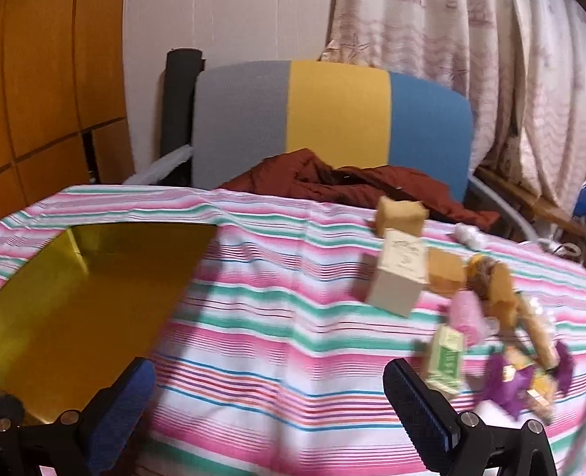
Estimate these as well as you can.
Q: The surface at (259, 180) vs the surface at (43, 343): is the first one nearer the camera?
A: No.
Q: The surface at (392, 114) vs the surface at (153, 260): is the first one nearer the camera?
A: No.
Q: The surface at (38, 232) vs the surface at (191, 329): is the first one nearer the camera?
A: No.
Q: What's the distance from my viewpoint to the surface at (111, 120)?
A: 1052 millimeters.
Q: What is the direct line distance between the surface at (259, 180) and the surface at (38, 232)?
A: 534 millimeters.
